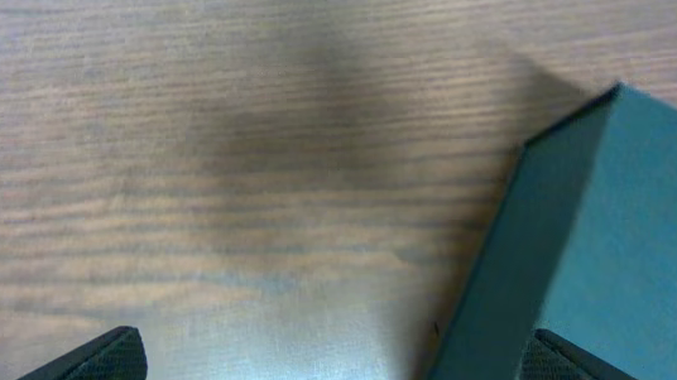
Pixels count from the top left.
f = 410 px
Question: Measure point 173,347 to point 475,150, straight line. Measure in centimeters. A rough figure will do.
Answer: 21cm

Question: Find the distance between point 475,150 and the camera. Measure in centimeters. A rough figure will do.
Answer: 26cm

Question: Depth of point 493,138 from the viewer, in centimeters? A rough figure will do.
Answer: 26cm

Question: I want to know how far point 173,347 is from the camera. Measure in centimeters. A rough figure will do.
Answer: 21cm

